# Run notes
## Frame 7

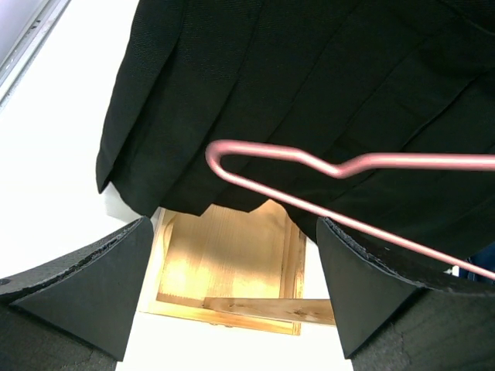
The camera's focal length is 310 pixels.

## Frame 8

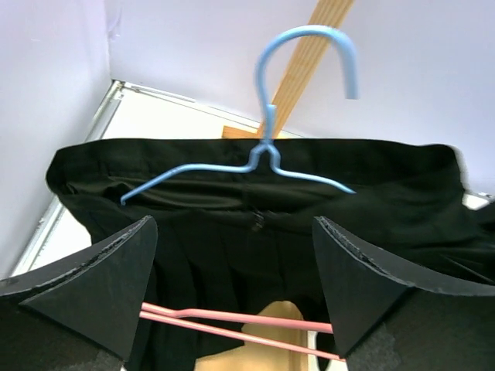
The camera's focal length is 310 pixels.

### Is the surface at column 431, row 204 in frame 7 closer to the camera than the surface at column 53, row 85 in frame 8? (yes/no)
Yes

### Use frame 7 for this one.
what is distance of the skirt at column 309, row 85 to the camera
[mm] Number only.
202

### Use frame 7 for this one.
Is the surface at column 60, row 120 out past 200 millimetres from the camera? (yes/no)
Yes

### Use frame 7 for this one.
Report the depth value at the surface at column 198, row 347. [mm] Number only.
430

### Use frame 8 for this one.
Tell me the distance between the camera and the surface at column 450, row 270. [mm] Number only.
246

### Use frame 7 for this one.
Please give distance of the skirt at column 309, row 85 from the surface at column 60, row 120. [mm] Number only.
402

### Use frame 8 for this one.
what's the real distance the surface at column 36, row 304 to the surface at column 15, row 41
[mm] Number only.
470

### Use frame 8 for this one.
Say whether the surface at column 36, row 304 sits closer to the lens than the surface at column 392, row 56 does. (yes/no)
Yes

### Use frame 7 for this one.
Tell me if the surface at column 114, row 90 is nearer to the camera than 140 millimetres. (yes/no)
No

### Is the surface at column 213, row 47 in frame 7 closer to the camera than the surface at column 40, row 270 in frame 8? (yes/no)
No

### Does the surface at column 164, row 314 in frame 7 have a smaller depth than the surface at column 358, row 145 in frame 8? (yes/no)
No

